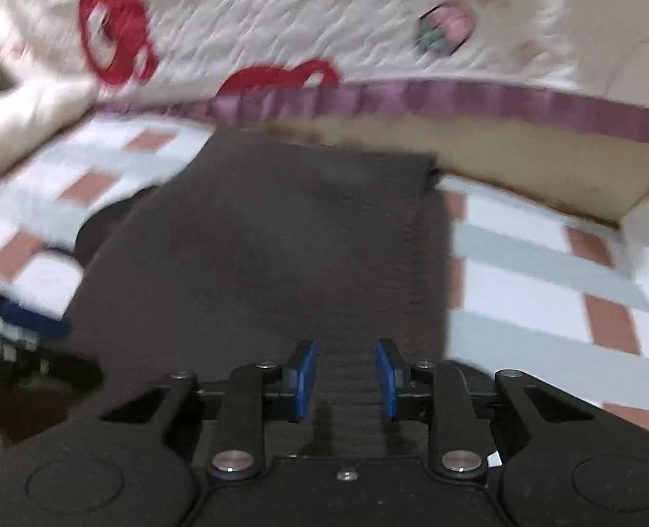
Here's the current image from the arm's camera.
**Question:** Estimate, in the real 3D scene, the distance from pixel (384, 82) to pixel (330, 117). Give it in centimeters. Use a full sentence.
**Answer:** The real-world distance between pixel (384, 82) and pixel (330, 117) is approximately 9.5 cm.

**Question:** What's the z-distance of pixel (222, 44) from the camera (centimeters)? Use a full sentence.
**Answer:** The depth of pixel (222, 44) is 48.7 cm.

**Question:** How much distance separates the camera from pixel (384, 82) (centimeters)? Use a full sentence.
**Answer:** Seen from the camera, pixel (384, 82) lies at a depth of 45.7 cm.

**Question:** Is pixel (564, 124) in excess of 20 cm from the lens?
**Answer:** Yes

